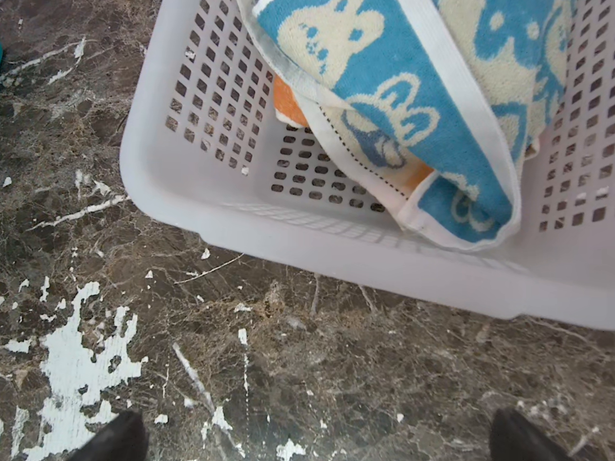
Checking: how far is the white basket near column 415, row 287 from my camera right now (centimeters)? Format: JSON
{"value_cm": 14.9}
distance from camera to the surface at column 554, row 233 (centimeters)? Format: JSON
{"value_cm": 20.0}
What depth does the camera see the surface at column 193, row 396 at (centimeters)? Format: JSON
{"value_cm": 27.2}
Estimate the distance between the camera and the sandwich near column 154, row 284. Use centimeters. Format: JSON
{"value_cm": null}
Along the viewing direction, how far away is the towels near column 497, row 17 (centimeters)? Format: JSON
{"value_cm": 18.4}
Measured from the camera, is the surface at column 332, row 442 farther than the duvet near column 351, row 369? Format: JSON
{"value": null}
